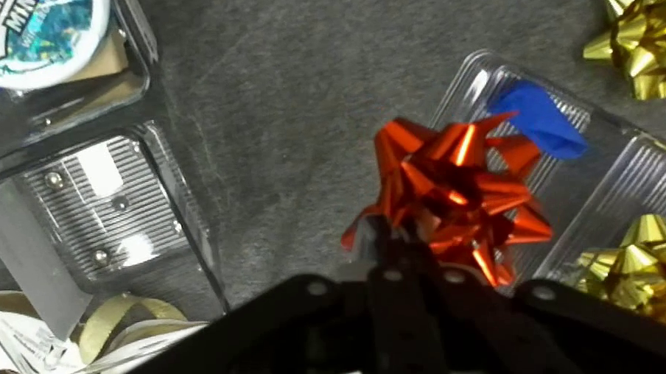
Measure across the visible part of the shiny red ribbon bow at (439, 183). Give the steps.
True span ≈ 4.9 cm
Edges: (378, 168), (536, 208)
Apparent span = √((536 − 378)² + (208 − 168)²) = 163 px
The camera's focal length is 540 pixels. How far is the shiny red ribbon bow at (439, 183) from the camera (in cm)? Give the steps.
Distance = focal length × true span ÷ apparent span = 540 × 4.9 ÷ 163 = 16.2 cm
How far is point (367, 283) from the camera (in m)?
0.13
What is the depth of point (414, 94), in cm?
29.2
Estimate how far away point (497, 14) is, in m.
0.28
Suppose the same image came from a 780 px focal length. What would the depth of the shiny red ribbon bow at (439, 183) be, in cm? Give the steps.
Distance = focal length × true span ÷ apparent span = 780 × 4.9 ÷ 163 = 23.4 cm
